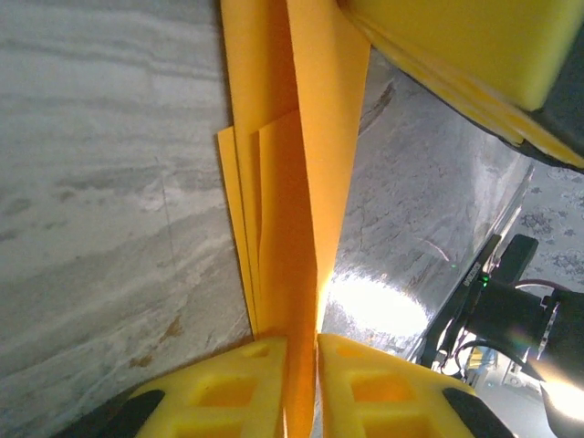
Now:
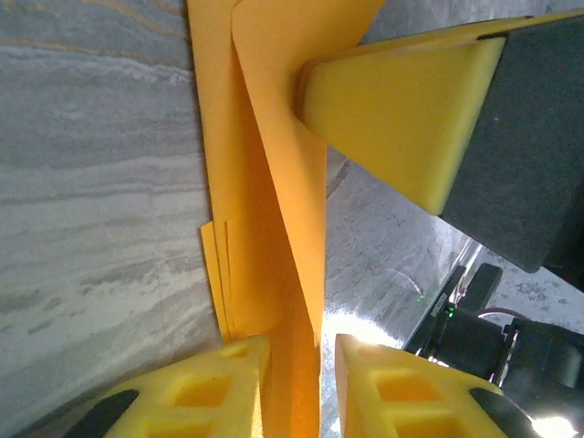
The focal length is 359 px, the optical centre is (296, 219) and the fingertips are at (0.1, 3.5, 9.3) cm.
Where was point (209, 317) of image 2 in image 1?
[229, 254]
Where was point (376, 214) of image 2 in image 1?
[418, 159]
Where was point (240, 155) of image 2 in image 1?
[267, 39]
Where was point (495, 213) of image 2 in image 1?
out of view
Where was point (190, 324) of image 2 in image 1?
[206, 260]
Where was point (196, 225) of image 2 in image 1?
[212, 130]
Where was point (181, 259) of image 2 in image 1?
[192, 173]
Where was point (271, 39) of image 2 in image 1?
out of view
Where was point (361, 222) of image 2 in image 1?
[402, 165]
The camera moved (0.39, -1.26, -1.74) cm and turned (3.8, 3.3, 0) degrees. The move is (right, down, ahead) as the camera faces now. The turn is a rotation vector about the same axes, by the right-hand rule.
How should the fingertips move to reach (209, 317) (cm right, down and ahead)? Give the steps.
Match in image 1: (229, 254)
Lens distortion: small
Without the rotation = (229, 254) rotated by (-3.8, -3.3, 0) degrees = (207, 279)
Parallax in y = 279 - 317 = -38 px
Pixels from centre = 279 - 219 = 60 px
Depth = (focal length · move down - pixels from centre · move ahead) / parallax = (359 · (-1.26) - 60 · (-1.74)) / (-38) = (-452.34 - (-104.4)) / (-38) = -347.94 / (-38) = 9.2 cm
Right of the camera = (x - centre x) · depth / focal length = (209 - 296) · 9.2 / 359 = -2.2 cm
Down from the camera = (y - centre y) · depth / focal length = (317 - 219) · 9.2 / 359 = 2.5 cm
From the fingertips = (right, down, depth) - fingertips = (-2.2, 2.5, 9.2) - (0.1, 3.5, 9.3) = (-2.3, -1.0, -0.1) cm
Between the fingers? maybe
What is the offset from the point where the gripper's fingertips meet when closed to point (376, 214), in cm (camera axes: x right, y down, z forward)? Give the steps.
Match in image 1: (418, 159)
Lens distortion: small
Without the rotation = (418, 159) rotated by (-3.8, -3.3, 0) degrees = (394, 184)
Parallax in y = 184 - 214 = -30 px
Pixels from centre = 184 - 219 = -35 px
Depth = (focal length · move down - pixels from centre · move ahead) / parallax = (359 · (-1.26) - (-35) · (-1.74)) / (-30) = (-452.34 - 60.9) / (-30) = -513.24 / (-30) = 17.1 cm
Right of the camera = (x - centre x) · depth / focal length = (376 - 296) · 17.1 / 359 = 3.8 cm
Down from the camera = (y - centre y) · depth / focal length = (214 - 219) · 17.1 / 359 = -0.2 cm
From the fingertips = (right, down, depth) - fingertips = (3.8, -0.2, 17.1) - (0.1, 3.5, 9.3) = (3.7, -3.7, 7.8) cm
Between the fingers? no
